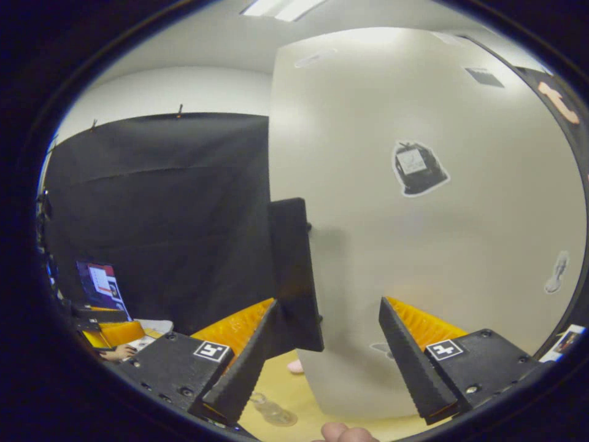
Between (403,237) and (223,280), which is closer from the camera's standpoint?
(403,237)

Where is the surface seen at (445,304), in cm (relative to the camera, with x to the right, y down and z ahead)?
(9.9, 6.5, 9.2)

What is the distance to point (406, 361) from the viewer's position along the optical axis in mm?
62

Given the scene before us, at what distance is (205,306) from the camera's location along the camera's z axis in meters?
0.50

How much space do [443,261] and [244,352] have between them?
13.3cm

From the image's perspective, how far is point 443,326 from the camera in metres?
0.07

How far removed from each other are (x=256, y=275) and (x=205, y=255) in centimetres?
17.8

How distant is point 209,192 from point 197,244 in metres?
0.19

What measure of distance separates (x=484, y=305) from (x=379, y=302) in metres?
0.08

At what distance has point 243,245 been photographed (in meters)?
0.63

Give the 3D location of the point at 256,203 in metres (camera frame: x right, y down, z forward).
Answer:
(-0.130, -0.067, 0.662)

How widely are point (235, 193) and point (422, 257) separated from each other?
612 millimetres

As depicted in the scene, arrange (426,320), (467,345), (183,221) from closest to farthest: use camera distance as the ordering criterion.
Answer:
(467,345) → (426,320) → (183,221)

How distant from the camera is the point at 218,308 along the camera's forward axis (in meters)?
0.52

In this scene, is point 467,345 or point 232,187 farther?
point 232,187

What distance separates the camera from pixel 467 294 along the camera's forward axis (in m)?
0.08

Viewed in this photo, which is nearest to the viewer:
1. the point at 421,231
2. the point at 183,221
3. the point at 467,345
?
the point at 467,345

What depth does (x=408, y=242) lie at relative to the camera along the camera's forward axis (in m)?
0.12

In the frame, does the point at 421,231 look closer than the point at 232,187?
Yes

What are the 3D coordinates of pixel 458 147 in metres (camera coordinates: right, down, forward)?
(0.108, -0.060, 0.090)

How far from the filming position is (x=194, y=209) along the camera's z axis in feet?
1.85

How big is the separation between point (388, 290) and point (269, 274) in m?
0.51

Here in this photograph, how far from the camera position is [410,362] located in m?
0.06
